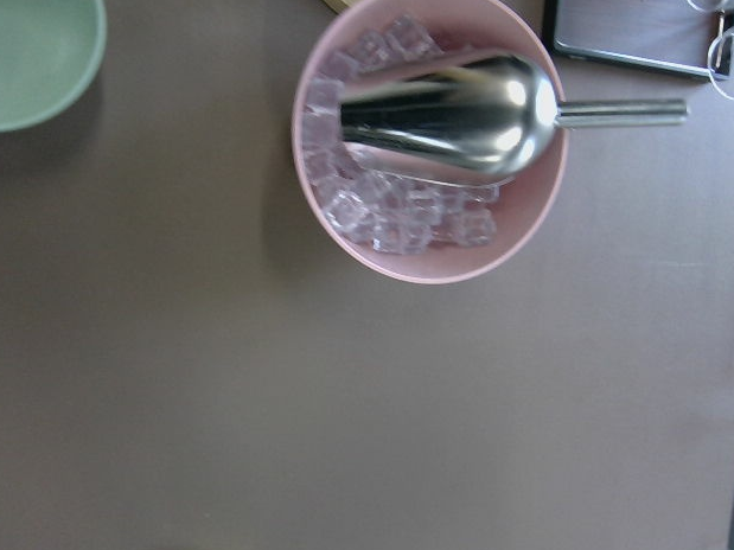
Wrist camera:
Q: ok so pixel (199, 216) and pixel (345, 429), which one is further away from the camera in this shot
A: pixel (345, 429)
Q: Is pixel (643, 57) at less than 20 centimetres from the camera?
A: no
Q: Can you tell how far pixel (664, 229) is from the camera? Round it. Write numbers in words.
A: fifty-five centimetres
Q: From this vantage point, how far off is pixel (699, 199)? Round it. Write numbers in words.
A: fifty-five centimetres
